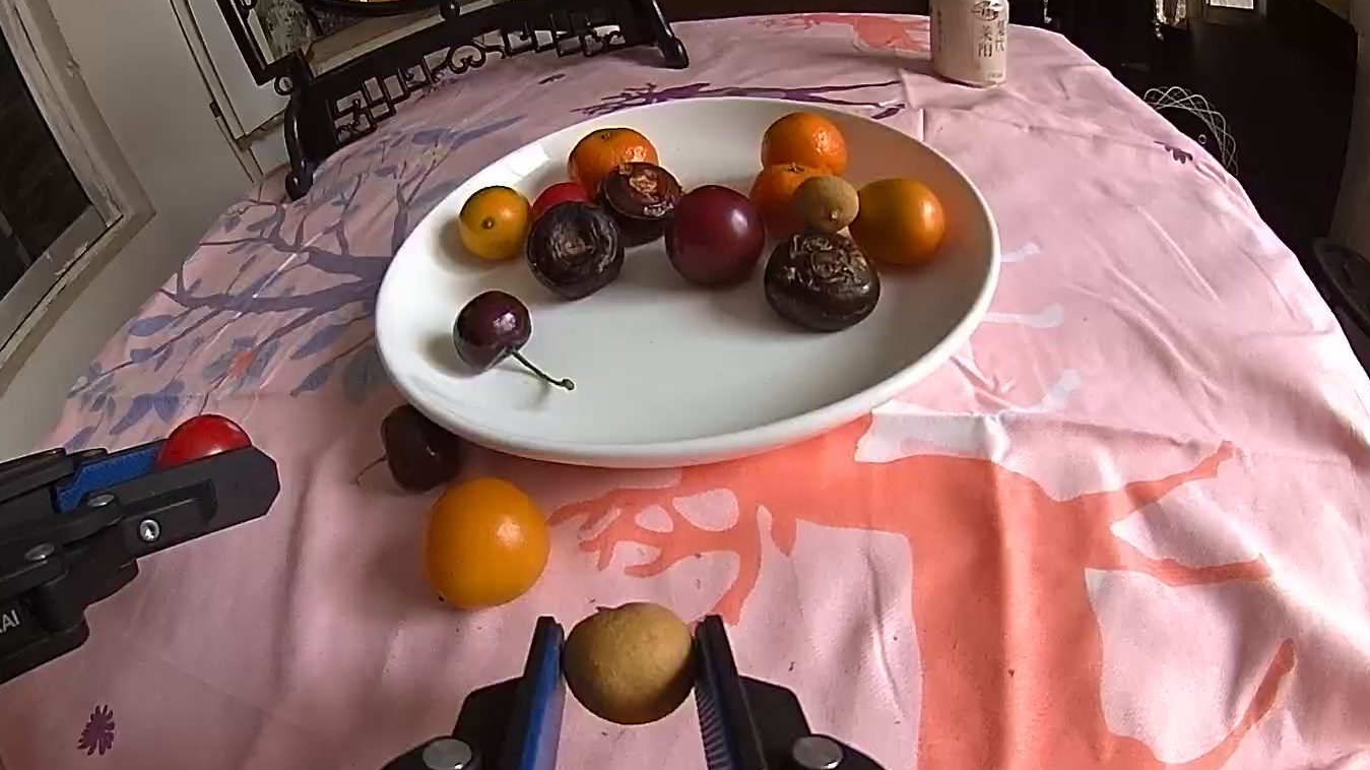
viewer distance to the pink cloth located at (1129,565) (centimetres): 13.8
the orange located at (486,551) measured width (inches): 1.4
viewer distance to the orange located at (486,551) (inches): 6.5
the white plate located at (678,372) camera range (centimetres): 21.6
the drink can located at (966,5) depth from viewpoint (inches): 12.2
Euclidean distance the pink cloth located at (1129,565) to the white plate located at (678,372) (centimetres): 16.3
